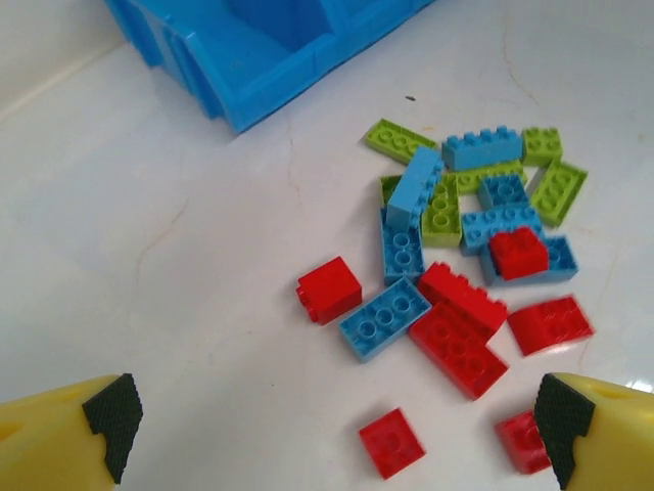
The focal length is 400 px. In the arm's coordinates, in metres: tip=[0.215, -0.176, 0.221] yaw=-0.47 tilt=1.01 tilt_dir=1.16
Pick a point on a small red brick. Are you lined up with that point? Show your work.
Small red brick: at (520, 443)
Where the gripper would land if it went straight down: (363, 458)
Offset right in the picture ~ 0.099 m
Offset up in the picture ~ 0.006 m
Picture right, in the arm's axes = (cos(yaw), sin(yaw)) = (cos(-0.47), sin(-0.47)) = (0.892, -0.453)
Picture up, in the arm's axes = (-sin(yaw), cos(yaw)) = (0.453, 0.892)
Move = offset right * picture right + offset up * picture up = 0.099 * (0.892, -0.453) + 0.006 * (0.453, 0.892) = (0.091, -0.039) m
Goal = tip + move = (0.215, -0.176) + (0.091, -0.039) = (0.306, -0.215) m
Distance to move = sqrt(0.091**2 + (-0.039)**2) = 0.099 m
Lined up (within 0.02 m)? 0.099 >= 0.02, so no
